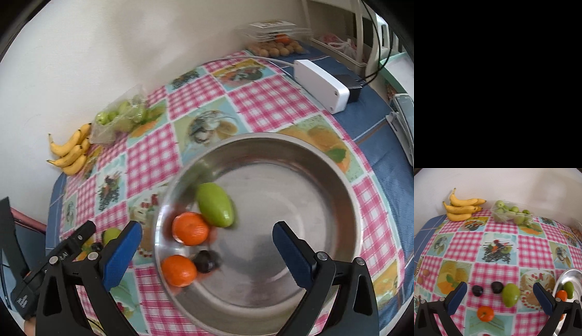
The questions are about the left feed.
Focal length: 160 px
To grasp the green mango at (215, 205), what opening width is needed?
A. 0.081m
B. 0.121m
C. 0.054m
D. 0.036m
D
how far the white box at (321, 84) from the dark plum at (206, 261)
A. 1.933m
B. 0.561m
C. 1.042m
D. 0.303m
D
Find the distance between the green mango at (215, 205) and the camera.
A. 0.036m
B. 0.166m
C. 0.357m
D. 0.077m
B
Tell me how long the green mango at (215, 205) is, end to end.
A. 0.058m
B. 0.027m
A
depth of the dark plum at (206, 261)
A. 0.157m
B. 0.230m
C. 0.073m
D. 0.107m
A
